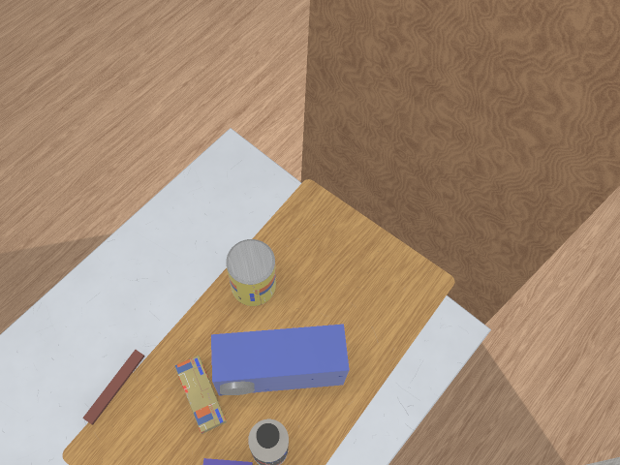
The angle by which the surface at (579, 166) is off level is 90°.
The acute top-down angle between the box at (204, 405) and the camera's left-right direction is 65°.
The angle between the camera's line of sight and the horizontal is 65°.
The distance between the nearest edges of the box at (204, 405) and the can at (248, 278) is 10.8 centimetres.
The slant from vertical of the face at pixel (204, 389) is 90°.
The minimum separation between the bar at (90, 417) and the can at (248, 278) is 16.8 centimetres.
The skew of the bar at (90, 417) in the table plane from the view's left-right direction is 58°.
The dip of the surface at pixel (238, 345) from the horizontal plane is 0°.
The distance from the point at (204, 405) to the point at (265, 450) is 16.4 centimetres.
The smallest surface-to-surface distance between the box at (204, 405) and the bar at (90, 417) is 5.4 centimetres.
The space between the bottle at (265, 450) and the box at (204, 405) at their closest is 4.9 centimetres.
